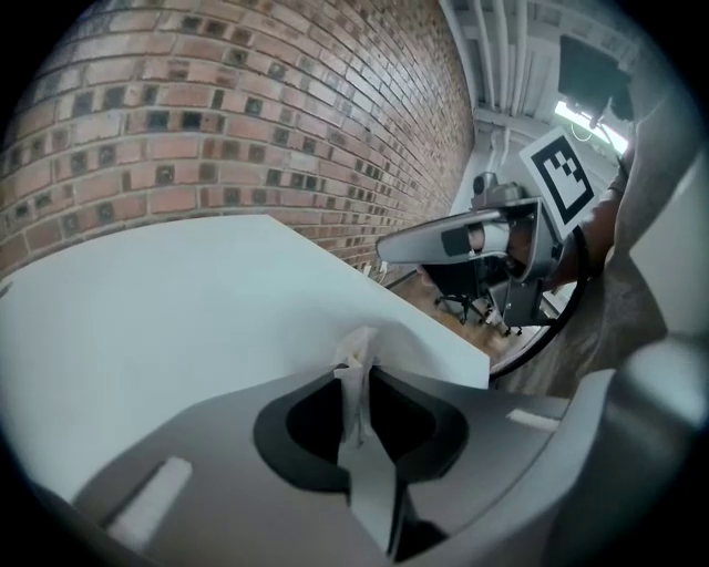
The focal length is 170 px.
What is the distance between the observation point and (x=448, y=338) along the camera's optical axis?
190mm

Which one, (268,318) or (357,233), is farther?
(357,233)

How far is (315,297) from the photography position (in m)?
0.193

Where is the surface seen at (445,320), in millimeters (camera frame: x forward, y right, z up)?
(1617, 975, -395)

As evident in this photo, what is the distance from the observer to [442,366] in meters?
0.151

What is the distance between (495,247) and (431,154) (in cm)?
144.8

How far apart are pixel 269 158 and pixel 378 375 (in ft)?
1.800

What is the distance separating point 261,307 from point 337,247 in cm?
67.6

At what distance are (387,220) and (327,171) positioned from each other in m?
0.597

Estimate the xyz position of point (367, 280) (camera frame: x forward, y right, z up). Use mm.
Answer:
(261, 21, 4)

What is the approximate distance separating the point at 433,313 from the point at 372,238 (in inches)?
45.36

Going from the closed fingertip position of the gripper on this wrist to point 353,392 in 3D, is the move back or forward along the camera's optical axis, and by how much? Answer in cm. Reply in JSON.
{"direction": "back", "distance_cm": 3.0}

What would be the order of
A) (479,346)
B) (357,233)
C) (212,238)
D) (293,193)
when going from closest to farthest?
(212,238)
(293,193)
(357,233)
(479,346)

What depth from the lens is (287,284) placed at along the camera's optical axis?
7.88 inches

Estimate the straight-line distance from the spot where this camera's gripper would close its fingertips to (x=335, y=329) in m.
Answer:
0.058

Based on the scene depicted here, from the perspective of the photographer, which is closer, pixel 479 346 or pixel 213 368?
pixel 213 368

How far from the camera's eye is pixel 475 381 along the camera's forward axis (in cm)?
13.9

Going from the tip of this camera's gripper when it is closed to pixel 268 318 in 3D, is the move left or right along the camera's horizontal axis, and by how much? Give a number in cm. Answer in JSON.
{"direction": "left", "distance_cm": 8.9}

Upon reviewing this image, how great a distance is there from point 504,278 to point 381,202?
89.7cm

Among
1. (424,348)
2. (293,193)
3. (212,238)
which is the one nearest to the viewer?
(424,348)

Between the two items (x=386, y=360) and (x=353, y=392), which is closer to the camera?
(x=353, y=392)

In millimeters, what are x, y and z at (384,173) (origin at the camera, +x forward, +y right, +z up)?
(774, 164, 576)

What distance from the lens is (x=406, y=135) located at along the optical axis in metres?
0.721

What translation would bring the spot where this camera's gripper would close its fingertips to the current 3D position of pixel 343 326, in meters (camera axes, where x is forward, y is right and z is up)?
(0.058, -0.018, 0.009)

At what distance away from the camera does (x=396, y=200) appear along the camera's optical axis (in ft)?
3.283

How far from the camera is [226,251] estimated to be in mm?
222

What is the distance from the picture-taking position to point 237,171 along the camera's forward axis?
33.0cm
